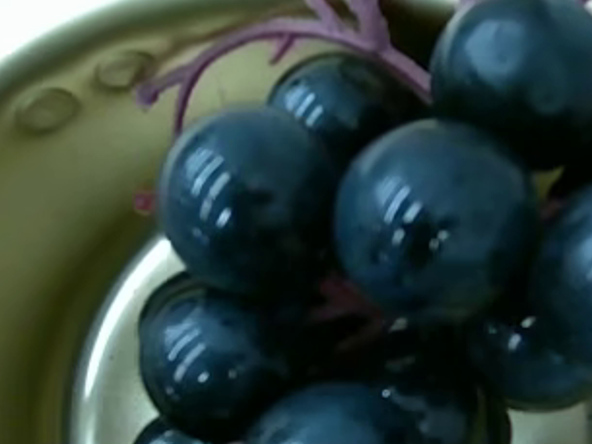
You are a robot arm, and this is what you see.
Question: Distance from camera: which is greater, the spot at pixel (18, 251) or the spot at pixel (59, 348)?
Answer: spot at pixel (59, 348)

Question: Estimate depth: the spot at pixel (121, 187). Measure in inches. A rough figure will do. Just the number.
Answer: 6

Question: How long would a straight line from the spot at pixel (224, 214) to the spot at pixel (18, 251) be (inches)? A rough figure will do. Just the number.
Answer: 3

